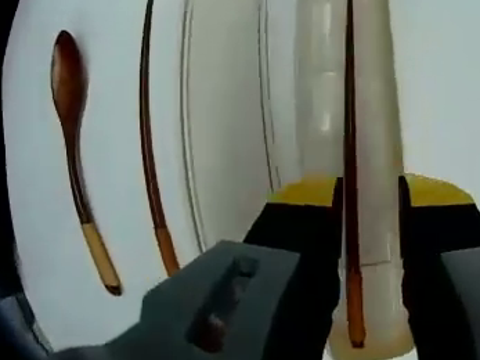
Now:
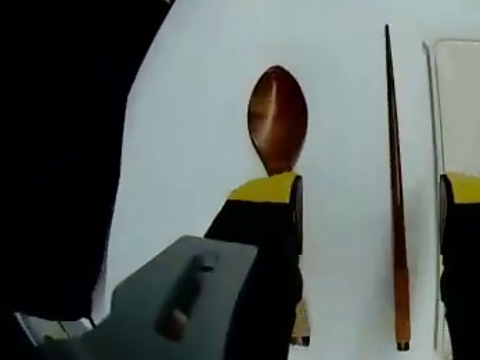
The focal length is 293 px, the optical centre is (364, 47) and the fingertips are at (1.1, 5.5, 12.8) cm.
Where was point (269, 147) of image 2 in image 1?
[62, 113]
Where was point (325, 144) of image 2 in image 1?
[99, 103]
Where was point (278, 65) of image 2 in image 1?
[64, 30]
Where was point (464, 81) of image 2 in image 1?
[218, 20]
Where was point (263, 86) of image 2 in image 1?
[55, 54]
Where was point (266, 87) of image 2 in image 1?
[56, 55]
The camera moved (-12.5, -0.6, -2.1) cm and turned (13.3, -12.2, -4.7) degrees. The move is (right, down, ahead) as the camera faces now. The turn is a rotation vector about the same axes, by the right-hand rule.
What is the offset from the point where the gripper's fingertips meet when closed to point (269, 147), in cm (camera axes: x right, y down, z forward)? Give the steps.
In image 1: (62, 113)
Lens distortion: too large to triangulate
Depth ≈ 16.4 cm
Right of the camera ≈ -5.8 cm
Down from the camera ≈ 6.1 cm
Offset = (right, down, depth) − fingertips = (-5.8, 6.1, 16.4) − (1.1, 5.5, 12.8) = (-6.9, 0.6, 3.6) cm
Between the fingers? no
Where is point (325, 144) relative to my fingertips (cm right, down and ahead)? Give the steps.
In image 1: (99, 103)
Lens distortion: too large to triangulate
Depth ≈ 17.8 cm
Right of the camera ≈ -2.4 cm
Down from the camera ≈ 6.2 cm
Offset = (right, down, depth) − fingertips = (-2.4, 6.2, 17.8) − (1.1, 5.5, 12.8) = (-3.5, 0.7, 5.0) cm
Between the fingers? no
